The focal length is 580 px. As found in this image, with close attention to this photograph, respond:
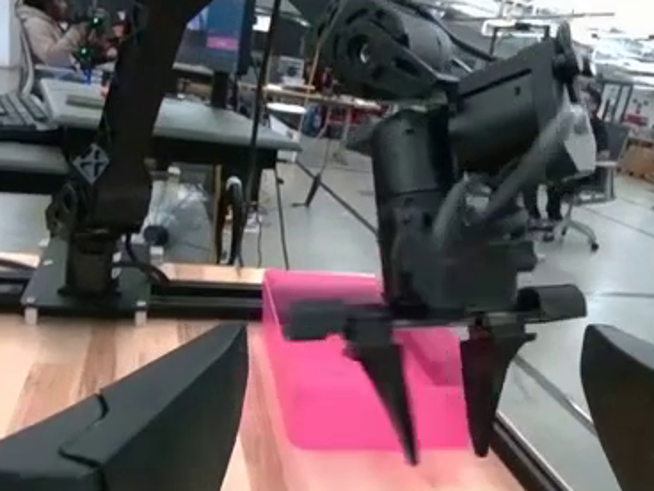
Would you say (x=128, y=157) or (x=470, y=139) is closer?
(x=470, y=139)

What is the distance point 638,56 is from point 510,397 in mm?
4304

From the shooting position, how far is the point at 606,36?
5189 millimetres

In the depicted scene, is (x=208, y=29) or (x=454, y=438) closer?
(x=454, y=438)

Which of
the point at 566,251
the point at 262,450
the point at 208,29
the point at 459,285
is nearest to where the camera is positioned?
the point at 459,285

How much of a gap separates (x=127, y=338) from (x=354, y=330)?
0.372 m

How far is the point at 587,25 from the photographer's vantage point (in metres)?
5.187

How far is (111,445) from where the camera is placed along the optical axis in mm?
63

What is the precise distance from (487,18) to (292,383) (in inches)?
217.85

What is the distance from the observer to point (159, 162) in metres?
1.161

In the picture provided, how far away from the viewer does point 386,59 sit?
1.098 ft

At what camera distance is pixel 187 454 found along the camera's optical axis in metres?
0.080

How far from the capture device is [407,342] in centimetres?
68.0

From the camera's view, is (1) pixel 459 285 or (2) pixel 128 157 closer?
(1) pixel 459 285

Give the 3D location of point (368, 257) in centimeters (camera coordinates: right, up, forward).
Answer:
(26.8, -7.4, 365.4)

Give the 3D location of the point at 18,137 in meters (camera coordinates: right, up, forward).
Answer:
(-0.551, 0.192, 1.061)

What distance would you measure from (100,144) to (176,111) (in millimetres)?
803

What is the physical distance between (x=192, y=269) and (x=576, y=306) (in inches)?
22.54

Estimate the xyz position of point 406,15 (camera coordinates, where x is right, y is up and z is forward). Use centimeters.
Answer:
(4.9, 14.3, 35.6)

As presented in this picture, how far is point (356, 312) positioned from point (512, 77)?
0.154 metres

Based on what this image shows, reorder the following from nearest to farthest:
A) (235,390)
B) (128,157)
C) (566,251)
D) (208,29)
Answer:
1. (235,390)
2. (128,157)
3. (208,29)
4. (566,251)

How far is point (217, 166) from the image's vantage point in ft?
3.845

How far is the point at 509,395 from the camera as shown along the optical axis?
7.688 feet
